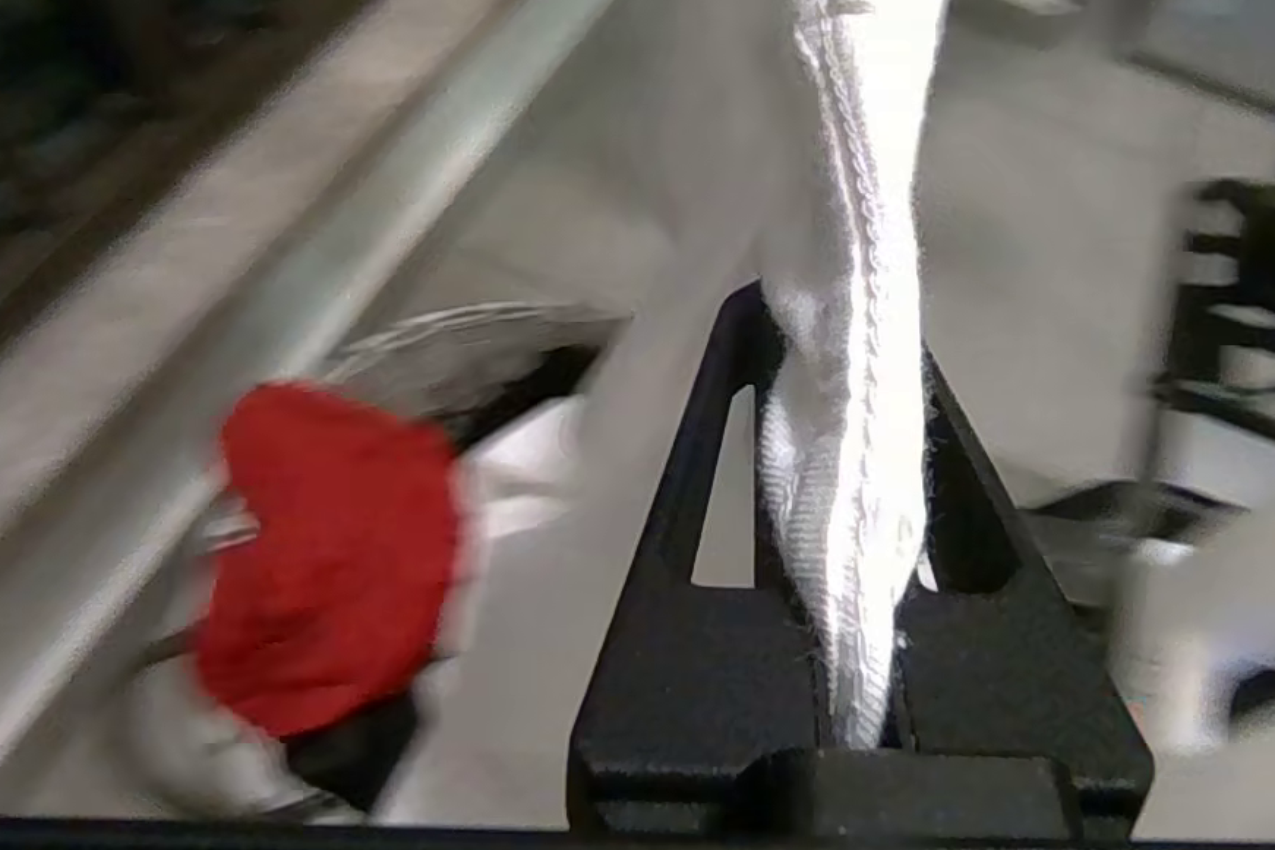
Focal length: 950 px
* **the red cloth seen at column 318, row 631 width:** 134 millimeters
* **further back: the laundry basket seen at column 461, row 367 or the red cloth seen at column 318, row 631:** the laundry basket
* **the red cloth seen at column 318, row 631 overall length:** 194 millimeters
